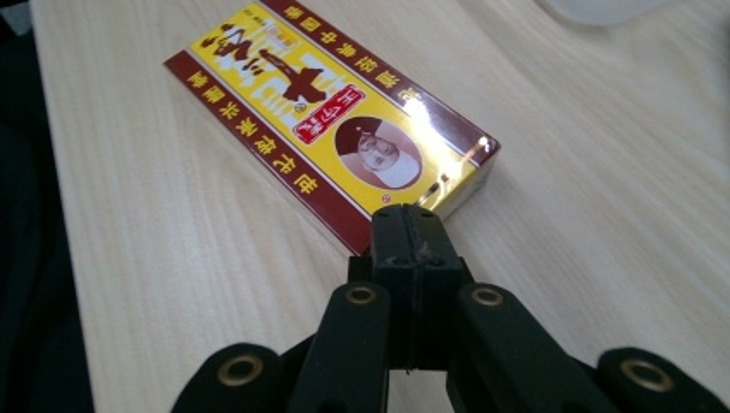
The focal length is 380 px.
Q1. Say the depth of pixel (86, 179).
A1. Around 15.7 centimeters.

Q2. What is the distance between pixel (86, 179) and pixel (269, 222), measured point to point?
A2. Close to 8.5 centimeters.

Q3. i need the depth for pixel (431, 66)
A3. Somewhere near 16.5 centimeters.

Q4. Which is the far one, pixel (374, 191) or pixel (522, 133)?
A4. Pixel (522, 133) sits farther back.

Q5. Is pixel (114, 133) in excess of 39 centimeters from the lens?
A5. no

Q6. Looking at this photo, what's the depth of pixel (269, 222)?
A6. 14.1 centimeters or so.

Q7. how far away is pixel (618, 341) from the camera in this shot
A7. The camera is 11.5 centimeters from pixel (618, 341).

